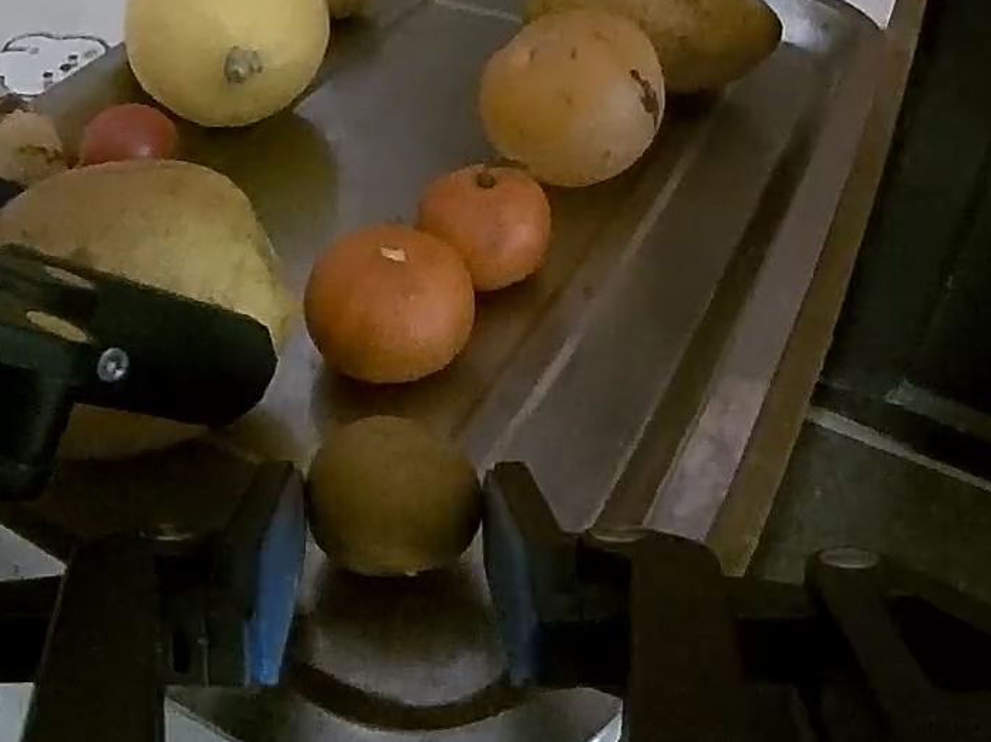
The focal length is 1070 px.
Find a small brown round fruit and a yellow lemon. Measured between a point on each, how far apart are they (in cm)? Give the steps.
Small brown round fruit: pixel (391, 493), depth ≈ 14.1 cm
Yellow lemon: pixel (225, 24), depth ≈ 26.5 cm
Gap in the image plane ≈ 9.8 cm
Depth gap = 26.5 - 14.1 = 12.4 cm
Straight-line distance = √(gap in the image plane² + depth gap²) = √(9.8² + 12.4²) = 15.8 cm
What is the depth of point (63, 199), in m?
0.182
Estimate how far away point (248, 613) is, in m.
0.105
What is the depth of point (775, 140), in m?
0.287
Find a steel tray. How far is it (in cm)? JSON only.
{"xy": [792, 195], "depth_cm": 26.1}
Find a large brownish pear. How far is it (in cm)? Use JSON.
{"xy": [154, 252], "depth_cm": 17.7}
